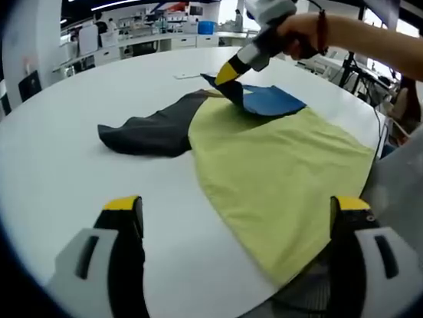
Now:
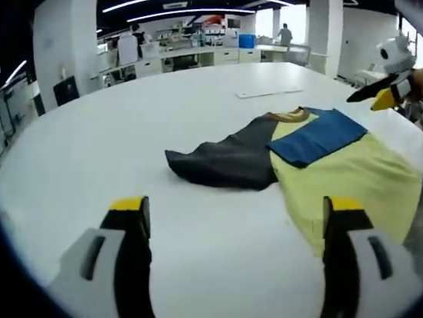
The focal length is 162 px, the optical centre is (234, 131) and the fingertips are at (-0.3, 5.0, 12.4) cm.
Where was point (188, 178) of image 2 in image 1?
[115, 149]
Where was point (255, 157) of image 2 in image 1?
[174, 128]
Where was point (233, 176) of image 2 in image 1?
[151, 145]
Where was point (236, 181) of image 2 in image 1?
[154, 149]
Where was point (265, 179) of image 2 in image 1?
[179, 147]
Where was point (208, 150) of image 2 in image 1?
[133, 124]
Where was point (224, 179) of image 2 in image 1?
[144, 148]
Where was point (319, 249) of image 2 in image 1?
[227, 215]
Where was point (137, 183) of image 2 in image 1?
[73, 159]
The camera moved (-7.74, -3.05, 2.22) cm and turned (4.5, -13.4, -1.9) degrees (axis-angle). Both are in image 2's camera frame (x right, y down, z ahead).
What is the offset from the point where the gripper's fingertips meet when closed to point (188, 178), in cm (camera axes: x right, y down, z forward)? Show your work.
Match in image 1: (115, 149)
Lens distortion: too large to triangulate
Estimated depth ≈ 24.4 cm
Right of the camera ≈ -7.4 cm
Down from the camera ≈ 7.5 cm
Offset = (right, down, depth) - fingertips = (-7.4, 7.5, 24.4) - (-0.3, 5.0, 12.4) = (-7.1, 2.5, 12.0) cm
Between the fingers? no
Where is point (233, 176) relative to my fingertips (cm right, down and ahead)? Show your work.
Match in image 1: (151, 145)
Lens distortion: too large to triangulate
Estimated depth ≈ 23.8 cm
Right of the camera = (x - centre x) × depth / focal length = (233 - 234) × 23.8 / 162 = -0.1 cm
Down from the camera = (y - centre y) × depth / focal length = (176 - 131) × 23.8 / 162 = 6.6 cm
Offset = (right, down, depth) - fingertips = (-0.1, 6.6, 23.8) - (-0.3, 5.0, 12.4) = (0.2, 1.6, 11.4) cm
Between the fingers? no
